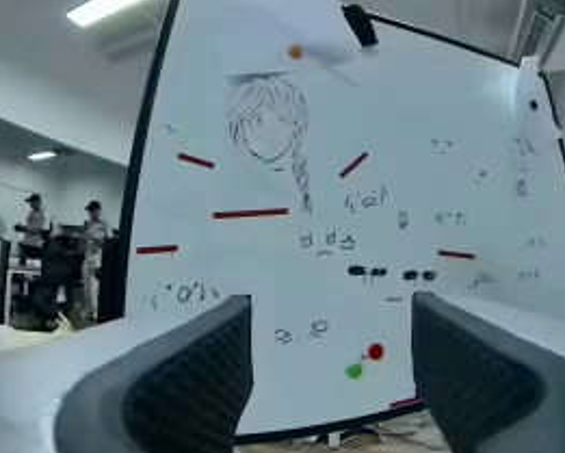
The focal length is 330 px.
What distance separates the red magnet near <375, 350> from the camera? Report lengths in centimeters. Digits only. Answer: 59.7
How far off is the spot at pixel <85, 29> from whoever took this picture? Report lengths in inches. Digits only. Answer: 123.3
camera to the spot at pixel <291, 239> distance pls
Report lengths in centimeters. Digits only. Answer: 58.0
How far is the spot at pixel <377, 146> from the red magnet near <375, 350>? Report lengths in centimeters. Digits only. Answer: 39.8
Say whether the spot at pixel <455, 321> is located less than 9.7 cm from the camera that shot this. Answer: yes
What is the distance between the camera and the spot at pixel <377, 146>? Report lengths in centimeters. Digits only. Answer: 63.9
